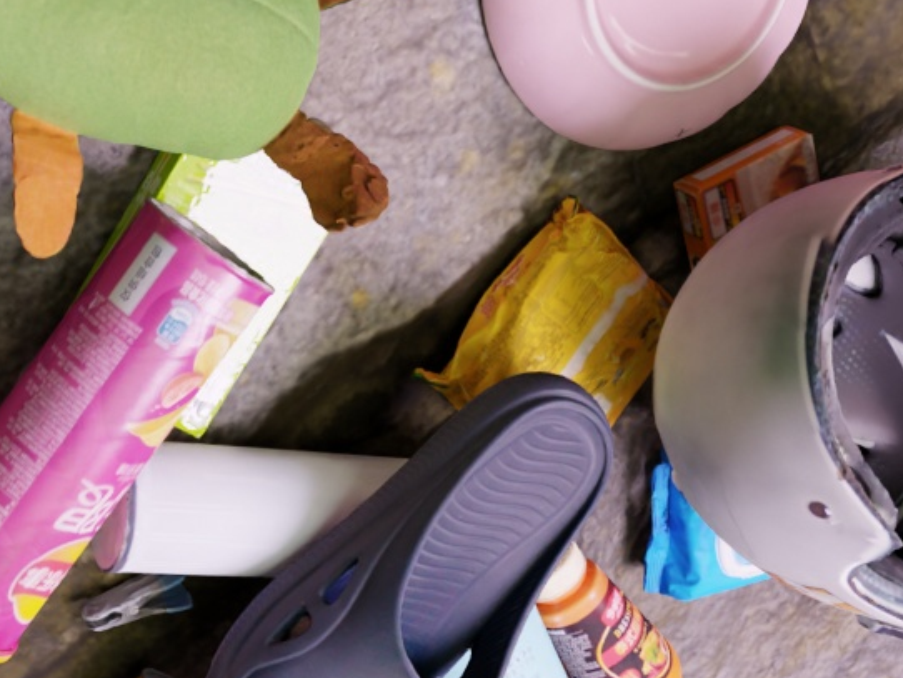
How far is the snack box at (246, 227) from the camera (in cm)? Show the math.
Opposite edges: (311, 212), (177, 428)
Physical size ≈ 12.0 cm
Apparent size = √((311 − 177)² + (428 − 212)²) = 254 px
Focal length ≈ 1530 px
Distance from the camera = focal length × physical size ÷ apparent size = 1530 × 12.0 ÷ 254 = 72.3 cm
